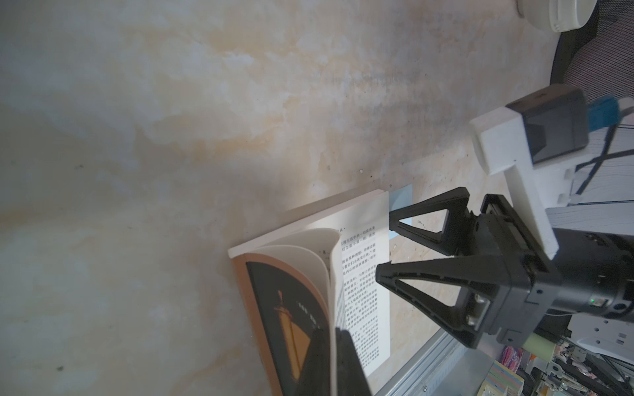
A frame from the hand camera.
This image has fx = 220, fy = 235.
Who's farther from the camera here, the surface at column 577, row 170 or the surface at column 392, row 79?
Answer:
surface at column 392, row 79
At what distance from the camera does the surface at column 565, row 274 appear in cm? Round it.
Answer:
14
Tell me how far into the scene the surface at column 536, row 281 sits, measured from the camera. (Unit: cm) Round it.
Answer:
12
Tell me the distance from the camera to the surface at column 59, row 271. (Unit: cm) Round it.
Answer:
10
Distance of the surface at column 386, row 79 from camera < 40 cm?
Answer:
Yes
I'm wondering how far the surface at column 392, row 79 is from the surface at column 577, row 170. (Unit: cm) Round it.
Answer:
14
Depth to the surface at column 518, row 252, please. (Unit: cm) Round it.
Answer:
14
